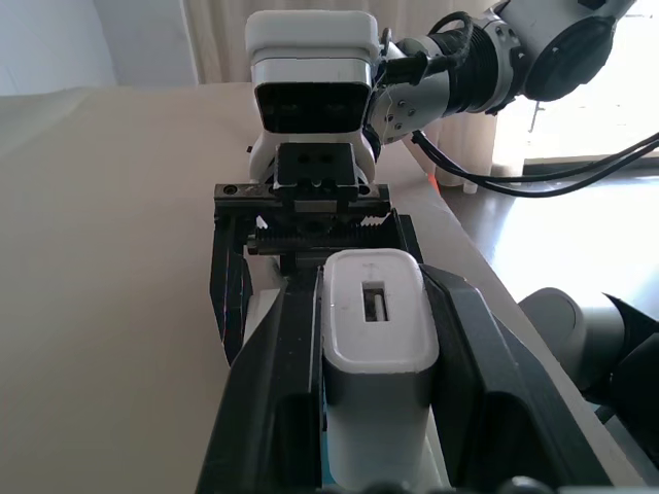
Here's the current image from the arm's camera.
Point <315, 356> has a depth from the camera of seven centimetres.
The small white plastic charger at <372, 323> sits eight centimetres from the camera.
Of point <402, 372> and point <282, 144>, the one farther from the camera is point <282, 144>.
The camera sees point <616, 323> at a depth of thirty-two centimetres.
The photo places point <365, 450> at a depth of nine centimetres.
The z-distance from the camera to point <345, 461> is nine centimetres.
